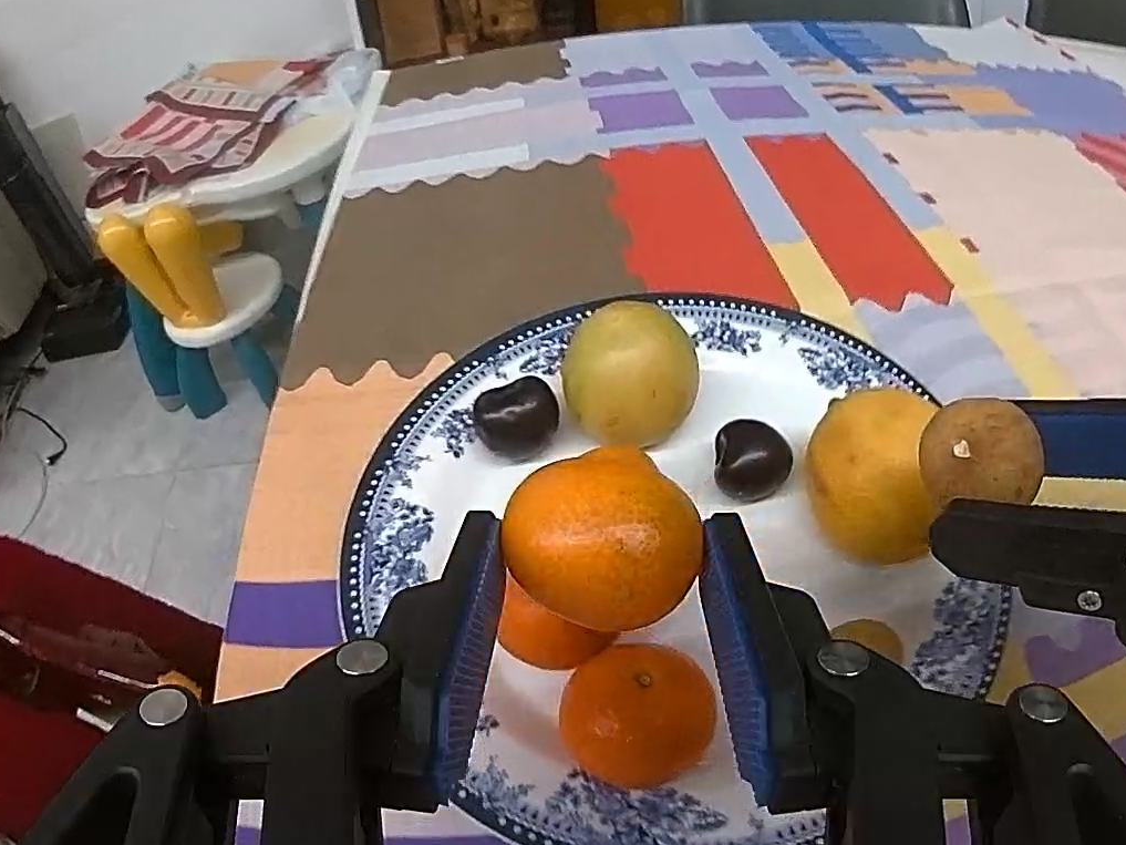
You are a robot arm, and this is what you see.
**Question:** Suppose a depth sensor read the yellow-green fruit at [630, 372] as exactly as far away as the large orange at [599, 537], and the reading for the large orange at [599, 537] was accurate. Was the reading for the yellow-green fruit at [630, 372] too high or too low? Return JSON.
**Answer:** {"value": "too low"}

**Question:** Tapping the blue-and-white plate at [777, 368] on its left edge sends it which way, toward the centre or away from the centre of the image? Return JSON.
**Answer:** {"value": "away from the centre"}

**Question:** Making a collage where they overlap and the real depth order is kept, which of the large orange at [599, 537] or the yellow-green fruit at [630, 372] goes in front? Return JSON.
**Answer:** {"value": "the large orange"}

